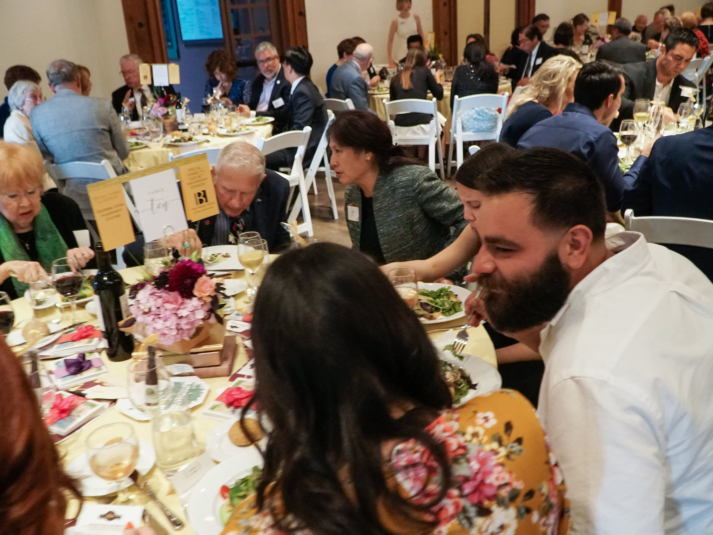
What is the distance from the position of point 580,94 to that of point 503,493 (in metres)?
3.03

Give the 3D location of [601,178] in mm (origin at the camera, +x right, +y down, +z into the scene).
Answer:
(1217, -444, 3229)

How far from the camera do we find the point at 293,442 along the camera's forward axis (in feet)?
2.91

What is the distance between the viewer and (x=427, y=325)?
1.92 metres

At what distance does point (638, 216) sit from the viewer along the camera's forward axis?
124 inches

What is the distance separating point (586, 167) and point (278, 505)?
3.23ft

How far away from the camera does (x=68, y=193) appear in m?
4.40

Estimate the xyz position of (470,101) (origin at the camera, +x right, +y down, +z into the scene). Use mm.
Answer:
(1055, -1540, 6022)

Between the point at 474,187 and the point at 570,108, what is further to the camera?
the point at 570,108

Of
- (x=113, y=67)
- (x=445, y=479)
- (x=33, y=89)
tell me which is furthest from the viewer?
(x=113, y=67)

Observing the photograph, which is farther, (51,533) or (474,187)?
(474,187)

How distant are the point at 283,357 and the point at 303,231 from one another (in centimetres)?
414

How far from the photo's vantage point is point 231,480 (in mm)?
1240

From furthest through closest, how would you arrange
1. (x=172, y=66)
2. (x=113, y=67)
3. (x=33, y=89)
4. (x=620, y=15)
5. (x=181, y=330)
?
1. (x=620, y=15)
2. (x=113, y=67)
3. (x=172, y=66)
4. (x=33, y=89)
5. (x=181, y=330)

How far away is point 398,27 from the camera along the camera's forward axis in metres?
9.82

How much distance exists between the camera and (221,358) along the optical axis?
5.71 feet

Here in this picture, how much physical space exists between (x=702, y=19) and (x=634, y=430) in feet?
38.5

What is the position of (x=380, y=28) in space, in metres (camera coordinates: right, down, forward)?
(0.37, -3.67, 9.94)

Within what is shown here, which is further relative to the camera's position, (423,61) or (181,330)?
(423,61)

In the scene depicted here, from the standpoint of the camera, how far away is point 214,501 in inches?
47.2

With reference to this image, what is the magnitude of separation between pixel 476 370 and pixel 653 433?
61 cm

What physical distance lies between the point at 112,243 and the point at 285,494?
141 centimetres

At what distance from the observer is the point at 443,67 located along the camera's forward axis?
28.7 feet
